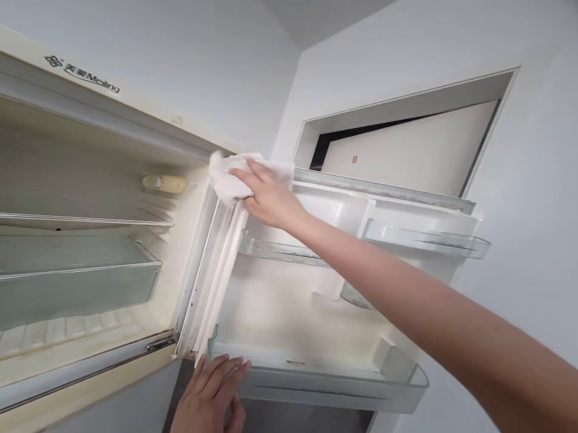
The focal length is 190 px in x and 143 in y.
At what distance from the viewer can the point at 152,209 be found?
1.668 ft

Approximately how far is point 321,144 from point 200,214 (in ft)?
4.634

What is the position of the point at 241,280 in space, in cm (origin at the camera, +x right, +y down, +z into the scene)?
(-10.1, 18.2, 38.8)

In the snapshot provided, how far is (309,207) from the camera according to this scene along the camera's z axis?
1.305ft

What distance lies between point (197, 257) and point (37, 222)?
0.589 m

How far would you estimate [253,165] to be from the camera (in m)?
0.289

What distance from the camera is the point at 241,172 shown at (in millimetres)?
270

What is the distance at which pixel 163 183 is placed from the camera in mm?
415

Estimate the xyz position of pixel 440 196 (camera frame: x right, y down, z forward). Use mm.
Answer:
(300, -54, 485)

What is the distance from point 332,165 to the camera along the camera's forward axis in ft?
5.121

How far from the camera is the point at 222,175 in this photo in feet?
0.884

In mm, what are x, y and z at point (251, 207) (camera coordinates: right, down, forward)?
(-50, -17, 250)

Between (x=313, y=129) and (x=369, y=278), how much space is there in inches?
59.00

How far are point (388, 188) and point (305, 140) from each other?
115.3 centimetres

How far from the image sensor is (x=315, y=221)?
25.3cm

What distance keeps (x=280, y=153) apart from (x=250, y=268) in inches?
48.50

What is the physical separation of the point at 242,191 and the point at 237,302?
0.330 metres

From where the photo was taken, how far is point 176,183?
0.414 m
